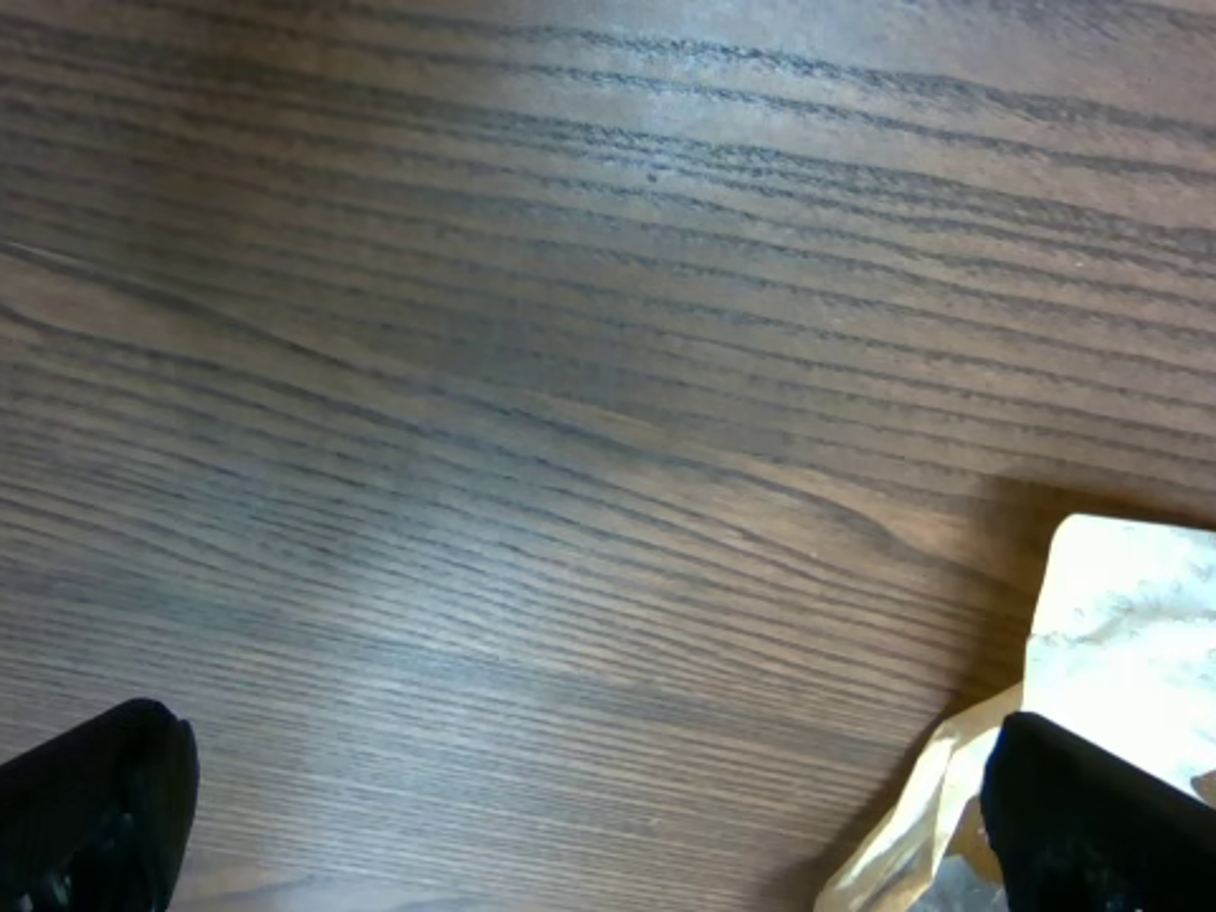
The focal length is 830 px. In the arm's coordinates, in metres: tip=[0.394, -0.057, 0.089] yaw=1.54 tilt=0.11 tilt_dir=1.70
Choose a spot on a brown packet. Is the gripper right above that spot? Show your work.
Brown packet: at (1207, 649)
Where the gripper would land: (533, 426)
Error right in the image: about 0.146 m
Error up in the image: about -0.043 m
Image right, in the arm's axes = (cos(yaw), sin(yaw)) = (cos(1.54), sin(1.54)) = (0.031, 1.000)
Image up, in the arm's axes = (-sin(yaw), cos(yaw)) = (-1.000, 0.031)
Move = error right * image right + error up * image up = 0.146 * (0.031, 1.000) + (-0.043) * (-1.000, 0.031) = (0.048, 0.145) m
Target = tip + move = (0.394, -0.057) + (0.048, 0.145) = (0.442, 0.088) m
Distance to move = sqrt(0.048^2 + 0.145^2) = 0.153 m
Lined up (within 0.02 m)? 0.153 >= 0.02, so no
